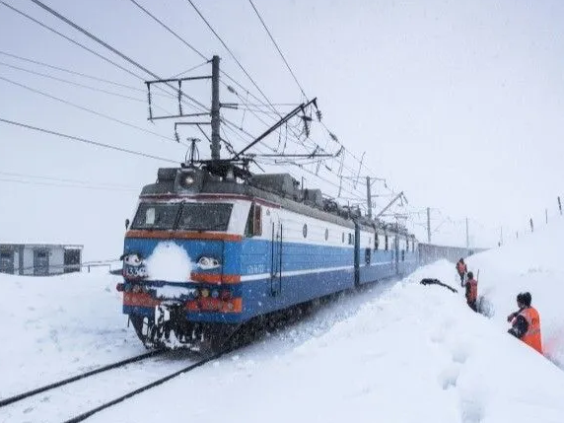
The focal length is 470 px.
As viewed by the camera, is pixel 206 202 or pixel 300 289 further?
pixel 300 289

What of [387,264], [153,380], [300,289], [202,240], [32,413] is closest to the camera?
[32,413]

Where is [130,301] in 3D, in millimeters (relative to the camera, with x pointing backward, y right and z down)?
(-8805, -2800, 1663)

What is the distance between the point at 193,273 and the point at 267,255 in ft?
5.91

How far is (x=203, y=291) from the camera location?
840cm

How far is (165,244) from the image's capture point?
8822 mm

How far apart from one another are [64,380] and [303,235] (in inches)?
246

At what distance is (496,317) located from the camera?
50.5ft

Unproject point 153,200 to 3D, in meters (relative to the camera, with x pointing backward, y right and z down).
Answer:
(-9.40, -2.55, -0.22)

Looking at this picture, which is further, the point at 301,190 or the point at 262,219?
the point at 301,190

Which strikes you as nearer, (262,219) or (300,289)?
(262,219)

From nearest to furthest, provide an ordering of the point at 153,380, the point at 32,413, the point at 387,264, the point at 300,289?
the point at 32,413 < the point at 153,380 < the point at 300,289 < the point at 387,264

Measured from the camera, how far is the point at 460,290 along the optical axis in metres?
22.1

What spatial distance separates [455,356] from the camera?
5.61m

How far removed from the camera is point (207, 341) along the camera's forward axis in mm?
8542

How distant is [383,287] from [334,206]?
31.6 ft

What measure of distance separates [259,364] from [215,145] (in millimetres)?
7364

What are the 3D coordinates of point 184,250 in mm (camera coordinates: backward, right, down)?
(-8673, -1779, 724)

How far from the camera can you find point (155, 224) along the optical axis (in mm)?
9105

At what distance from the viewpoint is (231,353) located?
915cm

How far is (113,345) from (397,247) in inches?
843

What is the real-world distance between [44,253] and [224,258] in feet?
66.1

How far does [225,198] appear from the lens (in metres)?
8.85
